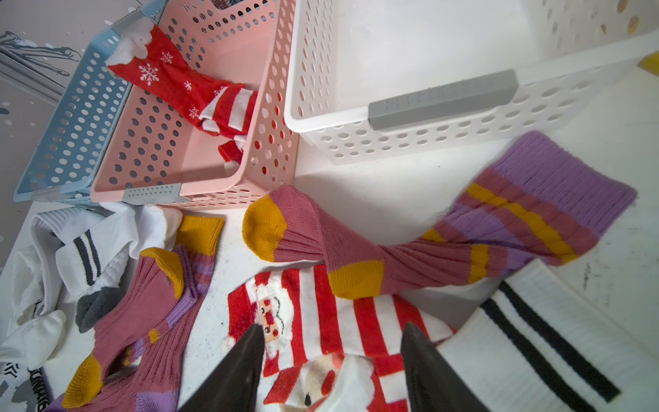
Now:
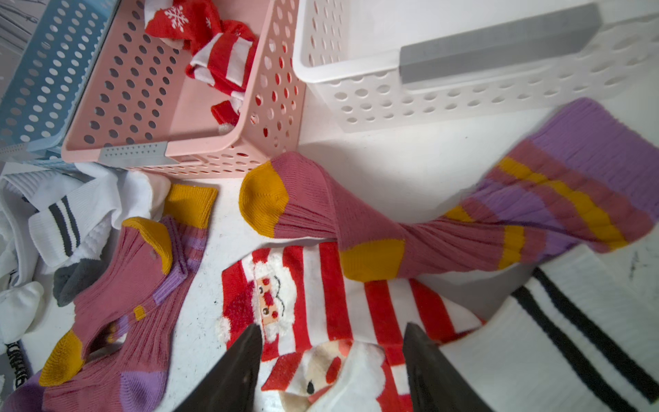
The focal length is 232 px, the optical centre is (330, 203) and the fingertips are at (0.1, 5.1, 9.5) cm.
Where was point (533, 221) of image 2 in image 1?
[497, 239]
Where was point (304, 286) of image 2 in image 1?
[301, 305]
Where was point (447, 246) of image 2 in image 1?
[421, 265]
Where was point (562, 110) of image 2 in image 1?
[517, 141]
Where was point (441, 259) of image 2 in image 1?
[417, 276]
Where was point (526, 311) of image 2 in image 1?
[493, 321]
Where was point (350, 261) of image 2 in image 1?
[337, 282]
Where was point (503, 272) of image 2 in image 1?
[474, 286]
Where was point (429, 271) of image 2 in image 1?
[408, 288]
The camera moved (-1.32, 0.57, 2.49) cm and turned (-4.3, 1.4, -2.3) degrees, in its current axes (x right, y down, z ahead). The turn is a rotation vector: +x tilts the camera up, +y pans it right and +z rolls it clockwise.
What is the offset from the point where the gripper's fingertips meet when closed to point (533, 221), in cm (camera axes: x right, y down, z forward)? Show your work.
Match in image 1: (497, 239)
Lens distortion: small
With the camera's turn undone = (497, 239) rotated by (4.3, -1.4, 2.3) degrees = (486, 227)
Parallax in x = 486 - 533 = -47 px
Pixels from centre = 486 - 330 = 156 px
Depth = (focal length * move right - pixels from centre * move ahead) / parallax = (232 * (-1.32) - 156 * 2.49) / (-47) = (-306.24 - 388.44) / (-47) = -694.68 / (-47) = 14.8 cm
Right of the camera = (x - centre x) * depth / focal length = (533 - 330) * 14.8 / 232 = 13.0 cm
Down from the camera = (y - centre y) * depth / focal length = (221 - 203) * 14.8 / 232 = 1.1 cm
From the fingertips = (right, down, depth) - fingertips = (13.0, 1.1, 14.8) - (0.1, 5.1, 9.5) = (12.9, -4.0, 5.3) cm
Between the fingers? no
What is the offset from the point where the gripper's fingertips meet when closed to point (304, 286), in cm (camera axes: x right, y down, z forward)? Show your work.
Match in image 1: (301, 305)
Lens distortion: small, but non-square pixels can throw off triangulation
Estimated depth ≈ 17.2 cm
Right of the camera ≈ -1.9 cm
Down from the camera ≈ 5.7 cm
From the fingertips = (right, down, depth) - fingertips = (-1.9, 5.7, 17.2) - (0.1, 5.1, 9.5) = (-2.0, 0.6, 7.7) cm
Between the fingers? no
